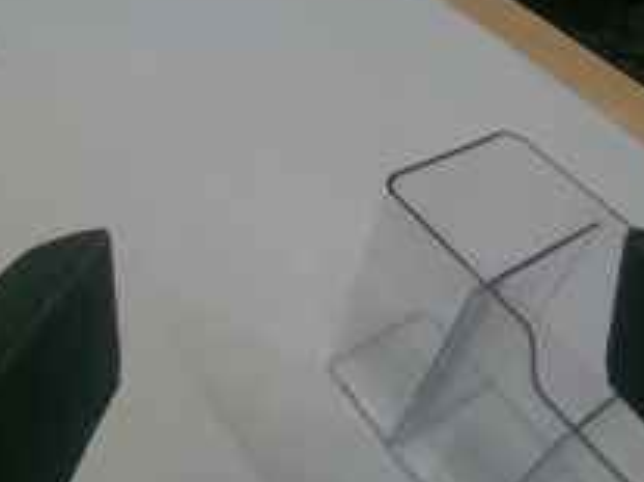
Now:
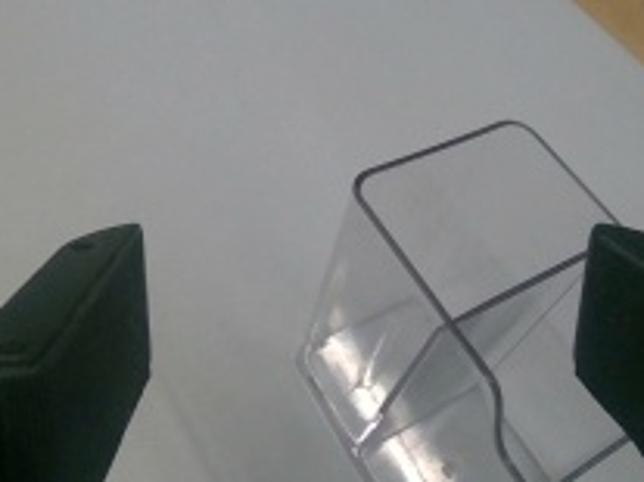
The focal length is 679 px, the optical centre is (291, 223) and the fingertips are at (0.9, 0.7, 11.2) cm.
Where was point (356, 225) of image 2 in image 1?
[391, 216]
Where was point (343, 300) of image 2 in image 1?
[372, 305]
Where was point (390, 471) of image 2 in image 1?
[427, 459]
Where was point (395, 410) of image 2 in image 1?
[426, 401]
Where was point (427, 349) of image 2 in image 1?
[461, 319]
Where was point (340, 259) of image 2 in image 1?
[374, 255]
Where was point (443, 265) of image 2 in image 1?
[471, 242]
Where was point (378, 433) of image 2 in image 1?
[412, 425]
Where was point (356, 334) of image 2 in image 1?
[381, 342]
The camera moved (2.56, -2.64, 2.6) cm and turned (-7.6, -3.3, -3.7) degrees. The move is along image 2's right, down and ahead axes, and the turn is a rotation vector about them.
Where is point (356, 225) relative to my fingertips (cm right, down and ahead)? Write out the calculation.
Match in image 1: (391, 216)
Lens distortion: small
Corrected for the turn = (391, 216) rotated by (7.6, 3.3, 3.7) degrees = (436, 133)
Parallax in y = 133 - 225 = -92 px
Pixels from centre = 133 - 223 = -90 px
Depth = (focal length * move down - pixels from centre * move ahead) / parallax = (679 * (-2.64) - (-90) * 2.6) / (-92) = (-1792.56 - (-234)) / (-92) = -1558.56 / (-92) = 16.9 cm
Right of the camera = (x - centre x) * depth / focal length = (356 - 291) * 16.9 / 679 = 1.6 cm
Down from the camera = (y - centre y) * depth / focal length = (225 - 223) * 16.9 / 679 = 0.0 cm
Offset = (right, down, depth) - fingertips = (1.6, 0.0, 16.9) - (0.9, 0.7, 11.2) = (0.7, -0.7, 5.7) cm
Between the fingers? no
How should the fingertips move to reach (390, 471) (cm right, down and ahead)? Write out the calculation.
Match in image 1: (427, 459)
Lens distortion: small
Corrected for the turn = (427, 459) rotated by (7.6, 3.3, 3.7) degrees = (450, 373)
Parallax in y = 373 - 471 = -98 px
Pixels from centre = 373 - 223 = 150 px
Depth = (focal length * move down - pixels from centre * move ahead) / parallax = (679 * (-2.64) - 150 * 2.6) / (-98) = (-1792.56 - 390) / (-98) = -2182.56 / (-98) = 22.3 cm
Right of the camera = (x - centre x) * depth / focal length = (390 - 291) * 22.3 / 679 = 3.3 cm
Down from the camera = (y - centre y) * depth / focal length = (471 - 223) * 22.3 / 679 = 8.1 cm
Offset = (right, down, depth) - fingertips = (3.3, 8.1, 22.3) - (0.9, 0.7, 11.2) = (2.4, 7.4, 11.1) cm
Between the fingers? no
